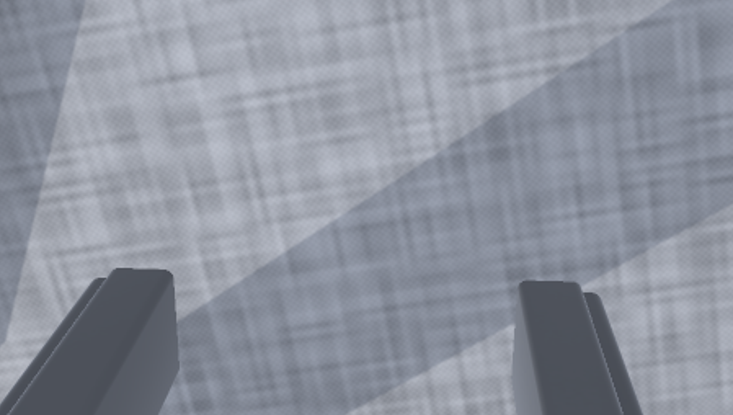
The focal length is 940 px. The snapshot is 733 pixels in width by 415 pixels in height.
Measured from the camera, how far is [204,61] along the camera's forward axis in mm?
237

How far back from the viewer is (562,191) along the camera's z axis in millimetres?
244

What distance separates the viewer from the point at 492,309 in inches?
10.17

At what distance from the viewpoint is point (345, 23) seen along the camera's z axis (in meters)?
0.231

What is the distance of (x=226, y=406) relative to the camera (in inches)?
10.81

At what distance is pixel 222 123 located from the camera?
9.56 inches

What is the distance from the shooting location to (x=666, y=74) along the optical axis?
0.231 meters

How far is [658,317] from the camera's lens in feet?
0.841
